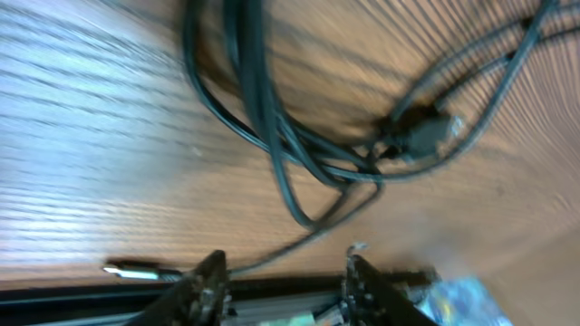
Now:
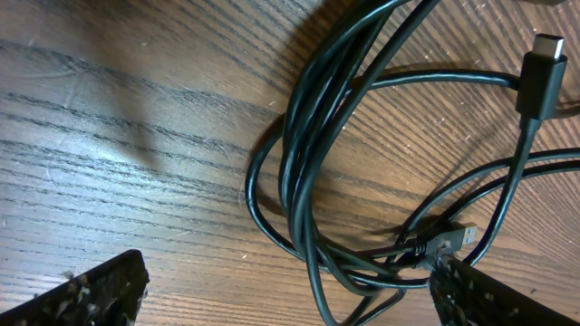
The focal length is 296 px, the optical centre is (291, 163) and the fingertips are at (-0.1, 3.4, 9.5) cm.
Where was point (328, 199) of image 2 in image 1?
[299, 76]
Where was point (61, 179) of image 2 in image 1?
out of view
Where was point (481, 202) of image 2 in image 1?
[475, 91]
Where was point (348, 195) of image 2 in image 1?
[323, 72]
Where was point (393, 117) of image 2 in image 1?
out of view
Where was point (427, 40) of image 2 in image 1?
out of view
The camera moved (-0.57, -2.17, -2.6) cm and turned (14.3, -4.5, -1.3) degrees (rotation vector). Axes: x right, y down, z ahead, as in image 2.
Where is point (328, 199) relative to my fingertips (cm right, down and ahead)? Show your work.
Same point in image 1: (299, 76)
Lens distortion: small
Corrected for the turn = (299, 76) rotated by (-14.3, 4.5, 1.3) degrees = (323, 152)
Parallax in y = 152 − 199 = -47 px
Pixels from centre = 152 − 163 = -11 px
Depth = (focal length × move down − pixels from centre × move ahead) / parallax = (296 × (-2.17) − (-11) × (-2.6)) / (-47) = (-642.32 − 28.6) / (-47) = -670.92 / (-47) = 14.3 cm
Right of the camera = (x − centre x) × depth / focal length = (328 − 291) × 14.3 / 296 = 1.8 cm
Down from the camera = (y − centre y) × depth / focal length = (199 − 163) × 14.3 / 296 = 1.7 cm
Offset = (right, down, depth) − fingertips = (1.8, 1.7, 14.3) − (-0.1, 3.4, 9.5) = (1.9, -1.7, 4.8) cm
If I closed now, would that point be between the fingertips? no
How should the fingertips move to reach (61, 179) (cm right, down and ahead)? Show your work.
Same point in image 1: out of view, so can't triangulate
Depth ≈ 10.5 cm
Right of the camera = (x − centre x) × depth / focal length = (61 − 291) × 10.5 / 296 = -8.2 cm
Down from the camera = (y − centre y) × depth / focal length = (179 − 163) × 10.5 / 296 = 0.6 cm
Offset = (right, down, depth) − fingertips = (-8.2, 0.6, 10.5) − (-0.1, 3.4, 9.5) = (-8.1, -2.8, 1.0) cm
If I closed now, would that point be between the fingertips? no
